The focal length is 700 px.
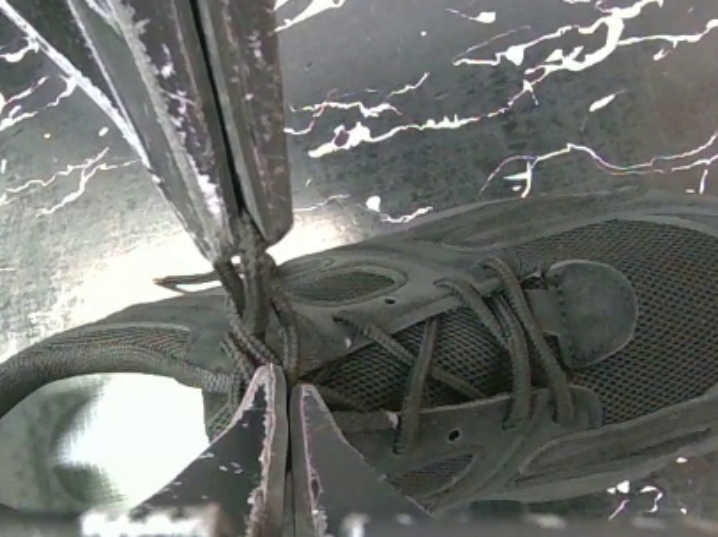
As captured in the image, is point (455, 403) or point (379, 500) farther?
point (455, 403)

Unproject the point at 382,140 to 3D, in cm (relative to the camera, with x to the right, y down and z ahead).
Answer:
(0.9, -5.3, 29.1)

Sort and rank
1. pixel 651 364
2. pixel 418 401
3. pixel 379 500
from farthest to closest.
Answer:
pixel 651 364
pixel 418 401
pixel 379 500

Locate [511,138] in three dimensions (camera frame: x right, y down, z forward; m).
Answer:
(0.060, -0.051, 0.282)

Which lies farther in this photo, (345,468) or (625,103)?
(625,103)

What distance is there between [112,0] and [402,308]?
12.0 centimetres

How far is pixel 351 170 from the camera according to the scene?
0.952ft

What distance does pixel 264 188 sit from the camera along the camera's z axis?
10.1 cm

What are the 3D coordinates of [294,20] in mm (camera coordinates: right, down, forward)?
(-29, -110, 311)

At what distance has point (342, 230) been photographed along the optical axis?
0.935 ft

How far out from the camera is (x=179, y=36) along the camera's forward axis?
3.34 inches

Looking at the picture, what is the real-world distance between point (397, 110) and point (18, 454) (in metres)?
0.196

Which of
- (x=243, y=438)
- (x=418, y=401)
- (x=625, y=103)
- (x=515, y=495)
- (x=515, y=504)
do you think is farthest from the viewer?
(x=625, y=103)

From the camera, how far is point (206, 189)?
9.7 cm

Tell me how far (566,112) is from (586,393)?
0.137 m

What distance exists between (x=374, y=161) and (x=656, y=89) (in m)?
0.110

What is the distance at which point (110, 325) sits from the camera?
19.6 cm

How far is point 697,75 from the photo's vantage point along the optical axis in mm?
276

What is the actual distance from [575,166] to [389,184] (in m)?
0.071

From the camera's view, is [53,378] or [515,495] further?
[515,495]

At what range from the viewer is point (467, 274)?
0.196 meters

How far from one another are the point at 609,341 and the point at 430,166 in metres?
0.120

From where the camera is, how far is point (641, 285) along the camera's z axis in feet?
0.633
